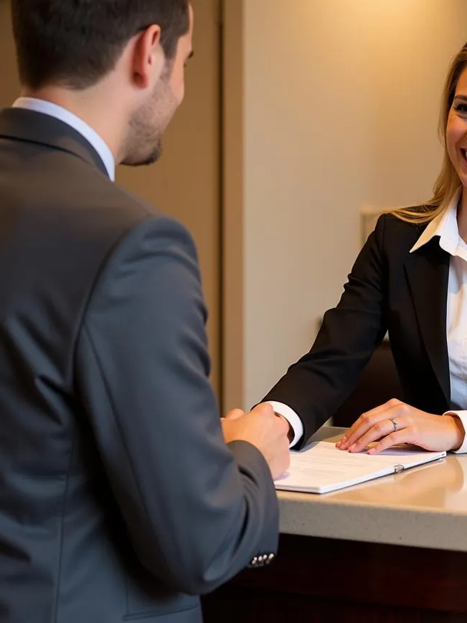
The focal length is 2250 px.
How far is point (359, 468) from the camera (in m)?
2.956
